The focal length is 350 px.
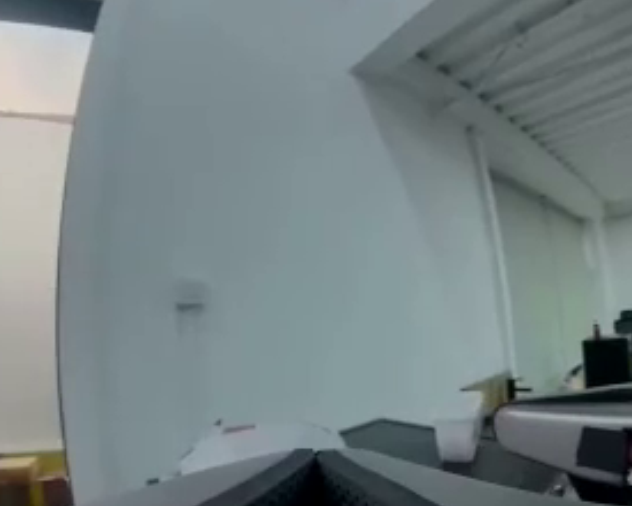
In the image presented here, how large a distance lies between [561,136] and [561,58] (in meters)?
1.248

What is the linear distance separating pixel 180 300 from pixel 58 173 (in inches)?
28.29

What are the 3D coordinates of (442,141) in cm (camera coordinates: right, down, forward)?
(78.5, -70.1, 207.4)

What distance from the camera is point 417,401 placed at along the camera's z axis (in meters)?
1.484

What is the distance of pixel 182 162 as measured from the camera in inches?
42.33

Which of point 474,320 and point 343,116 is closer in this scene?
point 343,116

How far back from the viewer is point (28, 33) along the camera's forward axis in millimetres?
1113

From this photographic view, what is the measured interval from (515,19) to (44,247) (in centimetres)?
247.8

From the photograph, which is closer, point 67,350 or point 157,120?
point 67,350

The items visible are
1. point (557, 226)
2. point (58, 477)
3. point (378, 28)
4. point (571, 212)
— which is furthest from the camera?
point (571, 212)

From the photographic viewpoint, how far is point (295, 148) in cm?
135.8

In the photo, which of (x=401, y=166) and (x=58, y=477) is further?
(x=401, y=166)

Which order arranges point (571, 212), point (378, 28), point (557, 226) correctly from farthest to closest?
point (571, 212)
point (557, 226)
point (378, 28)

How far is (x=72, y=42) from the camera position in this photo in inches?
48.45

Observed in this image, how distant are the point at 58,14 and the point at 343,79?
1358mm

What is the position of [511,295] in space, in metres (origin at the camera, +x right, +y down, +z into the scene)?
(1.583, 0.328, 2.601)

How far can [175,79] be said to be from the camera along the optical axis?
3.664 feet

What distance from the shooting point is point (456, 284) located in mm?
1844

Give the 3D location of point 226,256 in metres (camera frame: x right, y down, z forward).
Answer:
(-0.288, 0.009, 1.100)

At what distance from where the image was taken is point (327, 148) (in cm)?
146.3

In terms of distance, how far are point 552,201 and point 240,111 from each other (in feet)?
13.196

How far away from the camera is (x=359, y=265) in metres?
1.434

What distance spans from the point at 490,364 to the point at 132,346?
1.944 metres
